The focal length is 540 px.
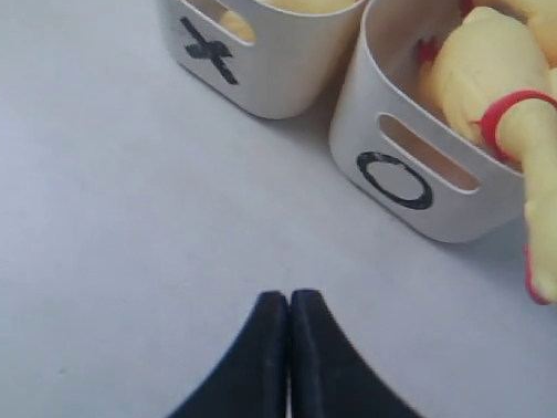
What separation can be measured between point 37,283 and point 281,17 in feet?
0.828

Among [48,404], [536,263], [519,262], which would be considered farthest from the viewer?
[519,262]

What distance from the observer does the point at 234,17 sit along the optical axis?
0.383 metres

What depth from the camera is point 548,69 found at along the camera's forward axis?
1.137ft

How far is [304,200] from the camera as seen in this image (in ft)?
1.484

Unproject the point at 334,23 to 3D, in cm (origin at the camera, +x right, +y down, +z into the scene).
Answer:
(3.6, -11.9, 34.5)

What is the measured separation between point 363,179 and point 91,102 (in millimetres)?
237

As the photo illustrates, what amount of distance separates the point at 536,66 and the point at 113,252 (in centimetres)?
32.0

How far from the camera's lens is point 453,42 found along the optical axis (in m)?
0.380

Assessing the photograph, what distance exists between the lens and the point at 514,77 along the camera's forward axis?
0.335m

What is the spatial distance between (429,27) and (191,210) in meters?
0.270

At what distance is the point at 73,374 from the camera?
37.6 centimetres

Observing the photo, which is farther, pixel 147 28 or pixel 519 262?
pixel 147 28

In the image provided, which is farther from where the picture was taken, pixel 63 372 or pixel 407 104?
pixel 63 372

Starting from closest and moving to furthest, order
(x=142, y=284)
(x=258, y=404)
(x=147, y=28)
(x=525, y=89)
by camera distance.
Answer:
(x=258, y=404)
(x=525, y=89)
(x=142, y=284)
(x=147, y=28)

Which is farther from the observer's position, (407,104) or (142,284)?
(142,284)

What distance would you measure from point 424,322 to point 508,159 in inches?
6.02

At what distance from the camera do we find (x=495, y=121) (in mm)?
326

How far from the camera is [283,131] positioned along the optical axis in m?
0.477

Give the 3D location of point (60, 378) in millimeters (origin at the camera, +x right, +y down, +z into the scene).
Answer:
(-145, 112, 374)

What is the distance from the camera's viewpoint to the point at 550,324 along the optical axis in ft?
1.426

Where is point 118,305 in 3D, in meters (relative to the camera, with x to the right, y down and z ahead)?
(-0.114, 0.069, 0.398)
